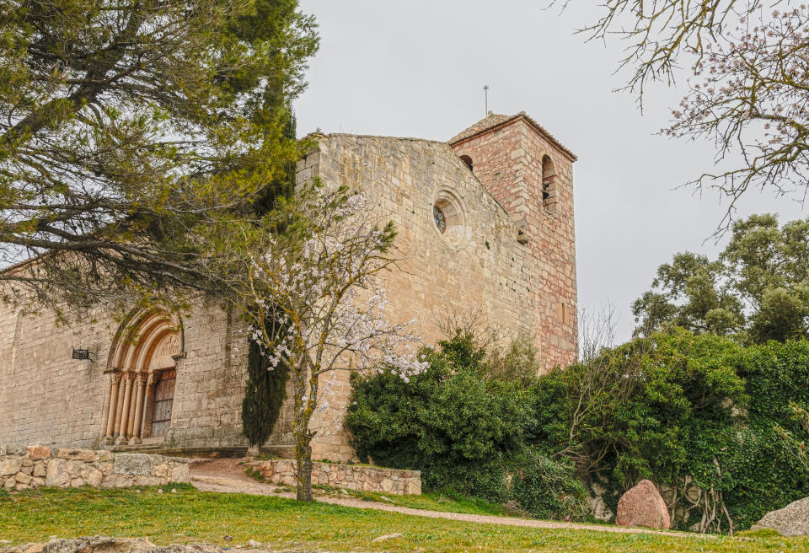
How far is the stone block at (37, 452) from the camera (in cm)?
856.2
